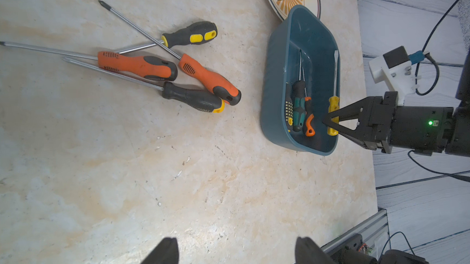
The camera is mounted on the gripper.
<question>how far left right up down to get on the storage box at pixel (272, 94)
[centimeters] Just the number. Count right and up as positive.</question>
<answer>7.0, 1.1</answer>
<question>Would the hand remain short of the storage box at pixel (272, 94) following a 9.8 centimeters forward move along its axis?</question>
<answer>yes</answer>
